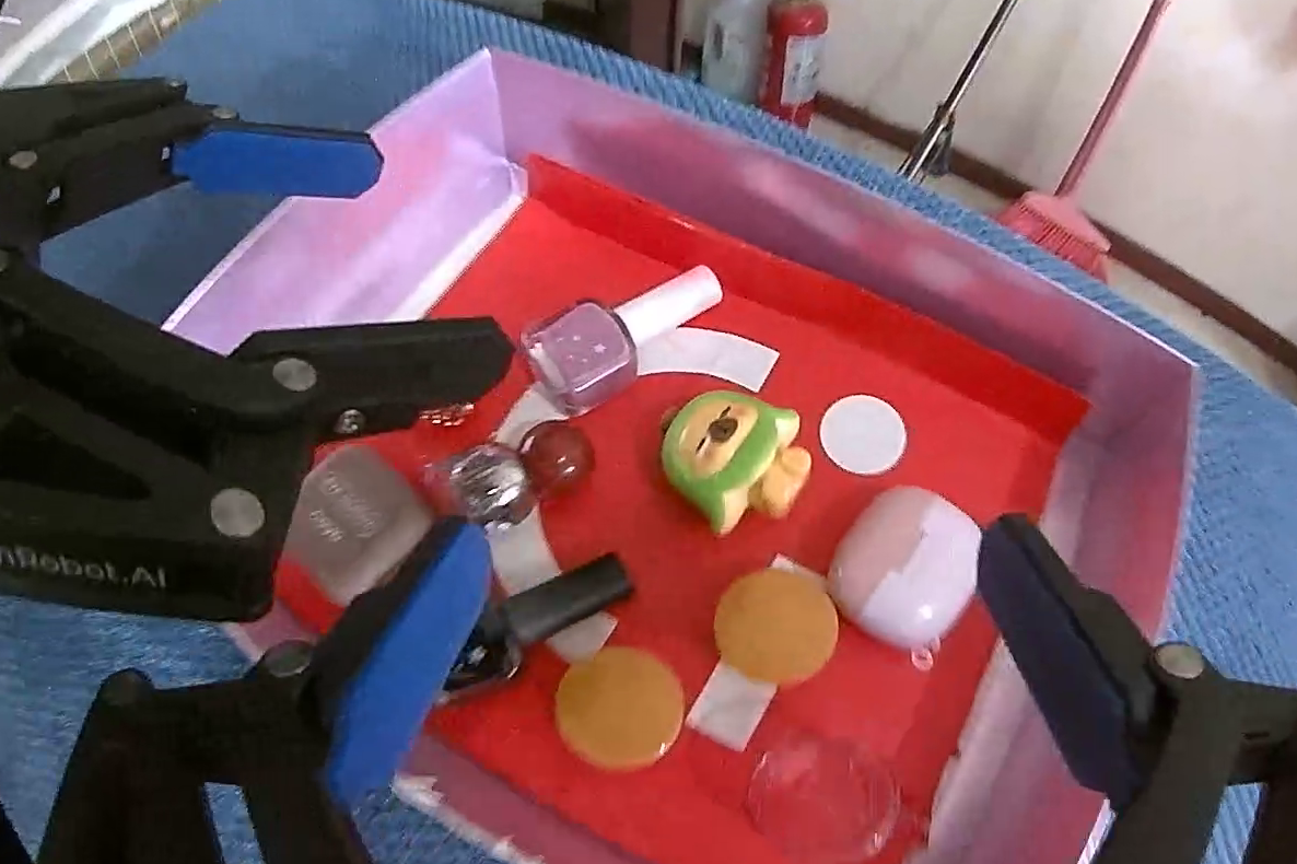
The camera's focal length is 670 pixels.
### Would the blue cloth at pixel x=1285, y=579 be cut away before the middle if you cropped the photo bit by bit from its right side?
yes

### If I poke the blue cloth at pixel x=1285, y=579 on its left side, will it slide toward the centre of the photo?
no

